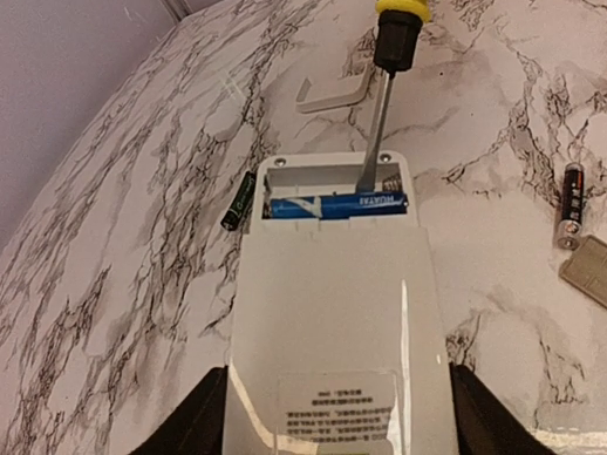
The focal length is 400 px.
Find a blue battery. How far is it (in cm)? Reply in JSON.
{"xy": [326, 208], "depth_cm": 12.0}
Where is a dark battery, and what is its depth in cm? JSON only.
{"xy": [571, 215], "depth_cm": 14.8}
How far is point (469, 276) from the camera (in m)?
0.161
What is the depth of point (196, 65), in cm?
48.7
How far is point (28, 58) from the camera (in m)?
0.486
